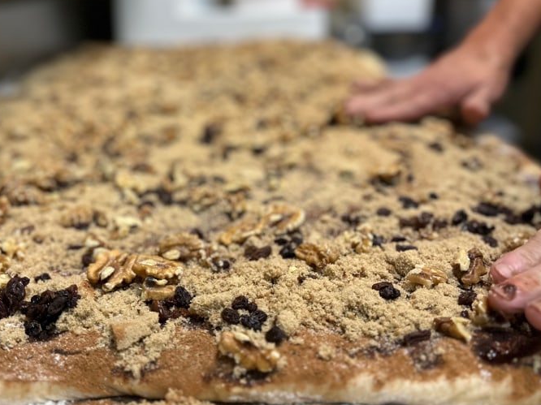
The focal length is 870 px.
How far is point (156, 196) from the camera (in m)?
0.523
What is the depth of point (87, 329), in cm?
40.0
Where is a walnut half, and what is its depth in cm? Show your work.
Pixel: (248, 352)
Edges: (220, 339), (276, 366)
Span in the image = √((276 - 220)² + (366 - 339)²) = 62 px
Real span ≈ 2.7 cm
Distance = focal length × real span / span in the image = 870 × 2.7 / 62 = 37.9 cm
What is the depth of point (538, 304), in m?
0.363
